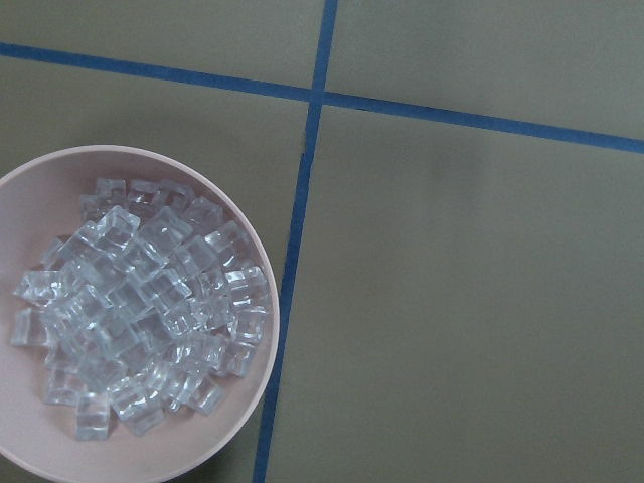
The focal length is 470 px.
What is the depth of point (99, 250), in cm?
30.8
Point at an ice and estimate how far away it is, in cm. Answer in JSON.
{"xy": [93, 408], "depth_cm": 31.4}
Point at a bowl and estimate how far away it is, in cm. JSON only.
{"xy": [41, 191], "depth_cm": 29.4}
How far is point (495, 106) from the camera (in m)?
0.363
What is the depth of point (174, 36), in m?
0.360
